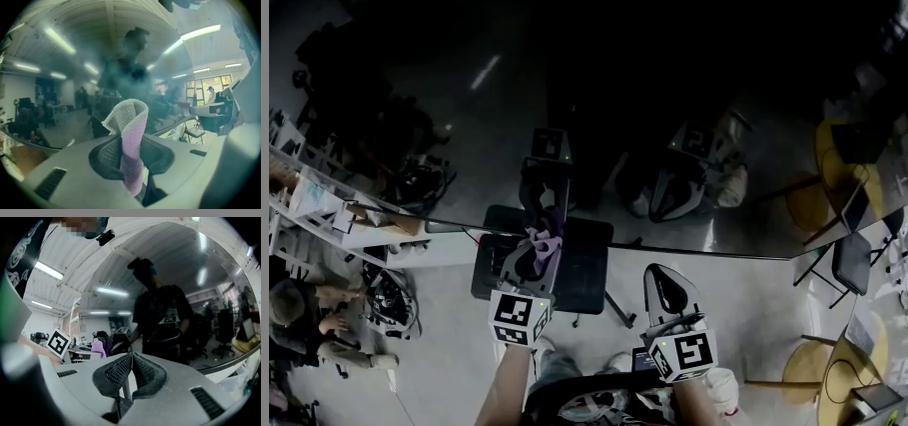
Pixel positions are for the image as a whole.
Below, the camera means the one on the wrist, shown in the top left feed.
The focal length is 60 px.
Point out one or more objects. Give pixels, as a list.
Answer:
- glass [82, 82]
- folded cloth [130, 135]

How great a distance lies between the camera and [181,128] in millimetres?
1314

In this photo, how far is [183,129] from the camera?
1.282 m

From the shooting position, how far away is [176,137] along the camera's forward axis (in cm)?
121.8
